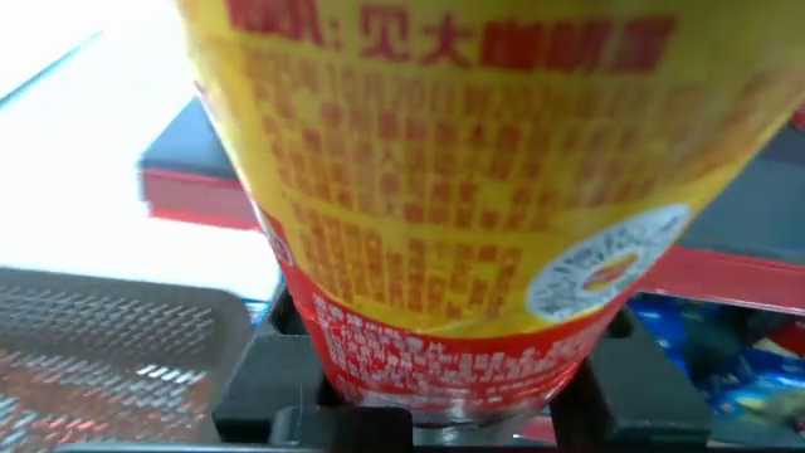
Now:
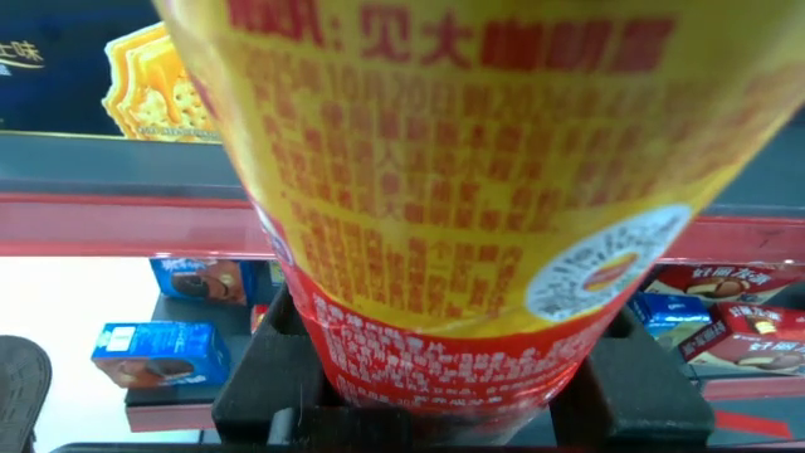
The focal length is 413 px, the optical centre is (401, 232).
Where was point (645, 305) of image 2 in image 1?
[754, 362]
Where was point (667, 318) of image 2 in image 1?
[780, 380]
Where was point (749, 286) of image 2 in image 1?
out of view
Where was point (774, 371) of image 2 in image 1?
out of view
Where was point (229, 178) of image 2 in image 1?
hidden
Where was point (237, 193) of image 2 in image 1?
hidden
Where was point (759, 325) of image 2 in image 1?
out of view
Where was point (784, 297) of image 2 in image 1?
out of view
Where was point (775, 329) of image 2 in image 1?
out of view
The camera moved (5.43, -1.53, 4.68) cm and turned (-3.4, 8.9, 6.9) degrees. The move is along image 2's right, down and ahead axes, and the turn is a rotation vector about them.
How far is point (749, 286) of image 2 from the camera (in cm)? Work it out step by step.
Match in image 1: out of view, so can't triangulate
Depth ≈ 69.1 cm
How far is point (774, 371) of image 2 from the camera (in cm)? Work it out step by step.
Match in image 1: out of view, so can't triangulate
Depth ≈ 63.8 cm
